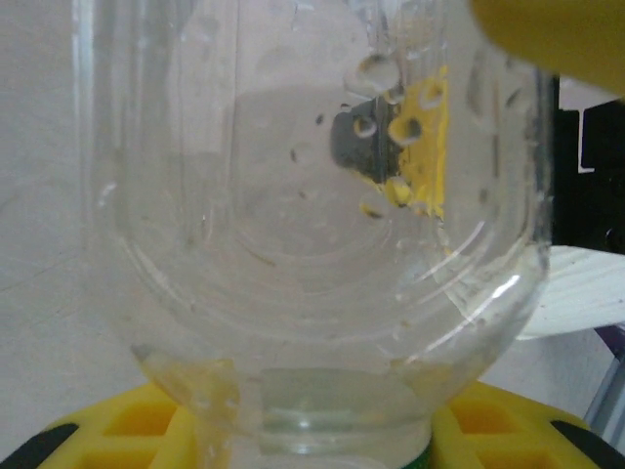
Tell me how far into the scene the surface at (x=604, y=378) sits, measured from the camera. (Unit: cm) 47.5cm.
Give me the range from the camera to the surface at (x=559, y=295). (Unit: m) Looks like 0.333m.
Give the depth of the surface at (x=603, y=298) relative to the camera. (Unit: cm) I'd say 31.3cm.
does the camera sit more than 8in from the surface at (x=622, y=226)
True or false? false
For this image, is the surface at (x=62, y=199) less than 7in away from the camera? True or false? false
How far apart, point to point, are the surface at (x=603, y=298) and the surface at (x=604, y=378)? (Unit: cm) I get 24.4cm.
